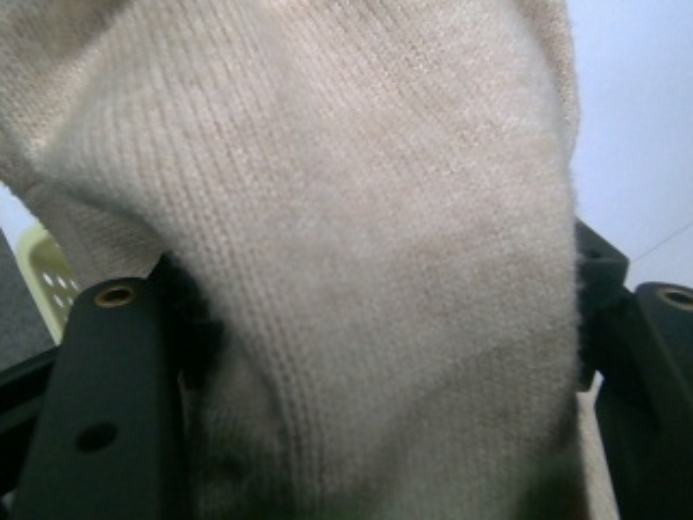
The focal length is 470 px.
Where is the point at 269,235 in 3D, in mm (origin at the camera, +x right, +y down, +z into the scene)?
(-11, -4, 69)

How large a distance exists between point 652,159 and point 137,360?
0.47 meters

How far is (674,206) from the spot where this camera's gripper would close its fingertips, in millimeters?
413

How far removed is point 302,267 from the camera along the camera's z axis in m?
0.07

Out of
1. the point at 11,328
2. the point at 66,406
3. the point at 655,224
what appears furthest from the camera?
the point at 11,328

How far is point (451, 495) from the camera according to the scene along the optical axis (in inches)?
3.01

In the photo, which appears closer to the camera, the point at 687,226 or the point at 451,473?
the point at 451,473

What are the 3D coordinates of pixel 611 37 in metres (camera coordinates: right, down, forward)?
(0.246, -0.206, 0.435)

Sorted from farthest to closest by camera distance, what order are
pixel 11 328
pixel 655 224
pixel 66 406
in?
pixel 11 328
pixel 655 224
pixel 66 406

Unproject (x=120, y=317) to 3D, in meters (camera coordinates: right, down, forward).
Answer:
(-0.035, 0.009, 0.072)

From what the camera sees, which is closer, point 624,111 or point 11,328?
point 624,111

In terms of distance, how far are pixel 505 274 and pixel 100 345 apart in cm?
6.2

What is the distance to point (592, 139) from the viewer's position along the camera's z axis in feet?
1.35

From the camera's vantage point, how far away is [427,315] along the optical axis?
0.07m

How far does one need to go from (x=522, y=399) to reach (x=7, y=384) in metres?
0.08

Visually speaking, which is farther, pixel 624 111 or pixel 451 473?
pixel 624 111

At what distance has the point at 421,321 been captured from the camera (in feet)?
0.24

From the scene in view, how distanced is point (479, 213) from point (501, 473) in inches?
1.66

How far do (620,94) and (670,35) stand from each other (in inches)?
3.46

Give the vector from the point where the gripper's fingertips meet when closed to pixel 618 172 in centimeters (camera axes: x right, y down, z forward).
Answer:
(23.2, -7.1, 30.0)

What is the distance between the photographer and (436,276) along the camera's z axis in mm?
74

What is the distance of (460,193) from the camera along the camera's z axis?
0.245ft

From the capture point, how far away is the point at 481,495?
0.08 m

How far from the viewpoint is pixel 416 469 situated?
0.08m

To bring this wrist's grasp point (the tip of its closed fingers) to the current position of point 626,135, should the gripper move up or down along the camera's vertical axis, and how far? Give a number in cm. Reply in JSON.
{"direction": "up", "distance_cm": 10.6}

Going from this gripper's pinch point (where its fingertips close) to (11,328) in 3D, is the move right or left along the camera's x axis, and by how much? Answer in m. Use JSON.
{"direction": "left", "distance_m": 0.773}
